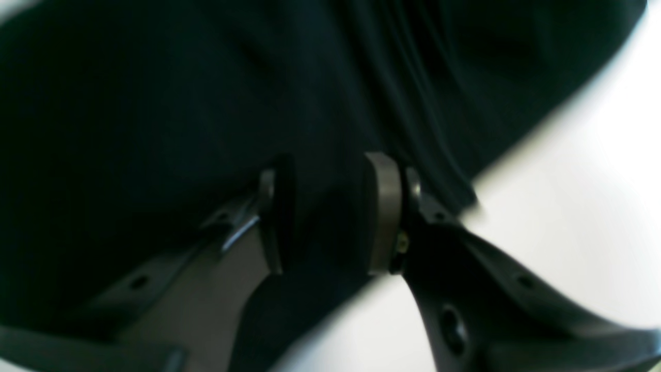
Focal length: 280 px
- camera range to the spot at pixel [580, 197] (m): 0.169
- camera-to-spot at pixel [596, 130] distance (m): 0.175
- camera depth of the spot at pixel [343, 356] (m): 0.135
